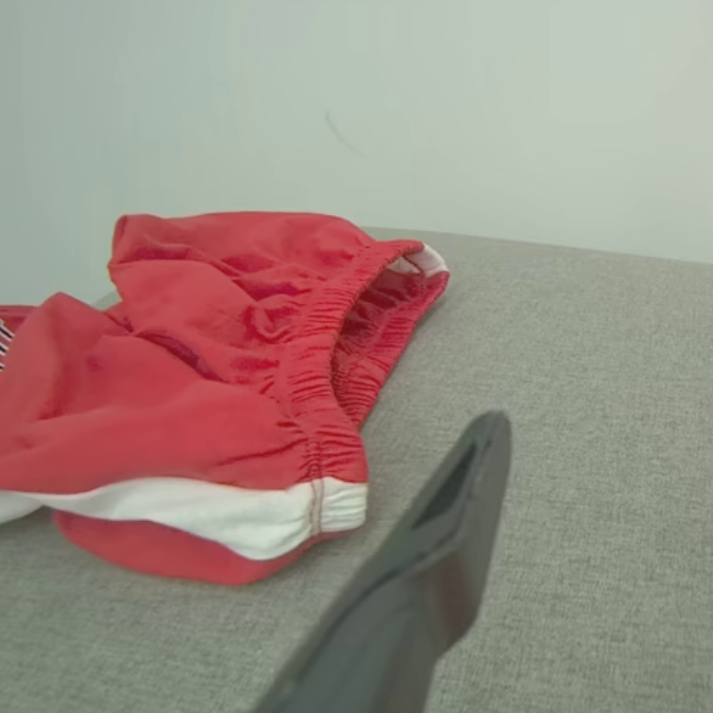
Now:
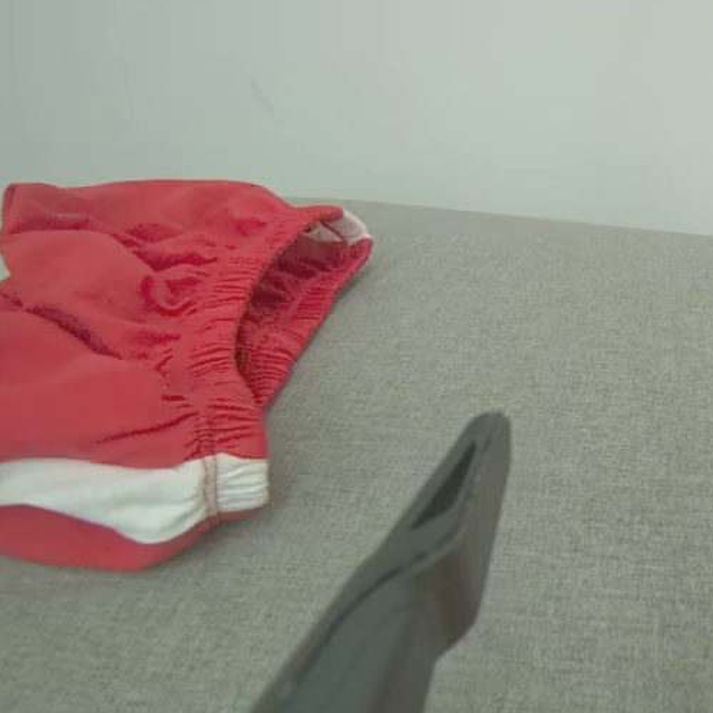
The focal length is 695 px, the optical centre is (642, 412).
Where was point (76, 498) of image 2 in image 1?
[194, 516]
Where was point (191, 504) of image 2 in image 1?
[298, 524]
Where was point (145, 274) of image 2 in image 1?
[247, 303]
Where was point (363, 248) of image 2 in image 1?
[440, 280]
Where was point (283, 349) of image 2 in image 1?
[370, 376]
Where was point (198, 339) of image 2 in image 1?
[297, 366]
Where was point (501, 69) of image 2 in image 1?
[564, 107]
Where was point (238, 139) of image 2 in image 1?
[312, 170]
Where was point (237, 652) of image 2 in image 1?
hidden
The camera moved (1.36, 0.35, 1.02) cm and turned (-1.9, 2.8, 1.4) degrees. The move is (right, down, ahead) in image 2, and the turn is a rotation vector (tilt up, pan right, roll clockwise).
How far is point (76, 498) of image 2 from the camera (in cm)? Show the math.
Same point in image 1: (194, 516)
Lens distortion: too large to triangulate
Depth ≈ 18.1 cm
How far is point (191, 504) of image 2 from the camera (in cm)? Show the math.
Same point in image 1: (298, 524)
Lens distortion: too large to triangulate
Depth ≈ 19.0 cm
